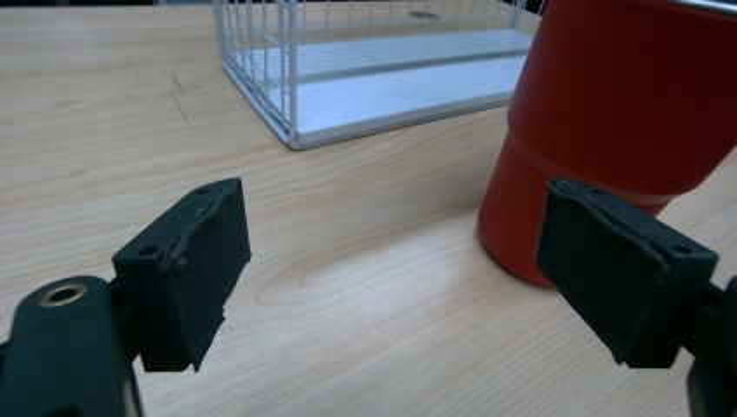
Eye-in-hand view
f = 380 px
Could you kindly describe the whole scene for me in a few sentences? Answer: Two dark gripper fingers reach in from the lower left and lower right, over a surface with a light wood grain. A red cup-like container with a wider upper part stands on the right, partly behind one finger. Farther back there is a white wire basket with a flat base.
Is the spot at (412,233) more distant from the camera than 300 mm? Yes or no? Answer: no
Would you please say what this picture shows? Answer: The picture shows a red cup-like container and a white wire basket on a light wood-grain surface, with two dark gripper fingers in the foreground.
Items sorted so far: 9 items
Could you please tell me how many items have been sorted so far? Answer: So far, 9 items have been sorted.
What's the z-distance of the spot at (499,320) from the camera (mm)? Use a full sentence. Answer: In camera coordinates, the spot at (499,320) has a depth of 178 mm.
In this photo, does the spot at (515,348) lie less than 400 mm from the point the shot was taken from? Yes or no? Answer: yes
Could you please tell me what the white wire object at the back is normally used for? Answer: It looks like a wire basket, which is normally used for holding or organising things.
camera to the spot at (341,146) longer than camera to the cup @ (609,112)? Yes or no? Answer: yes
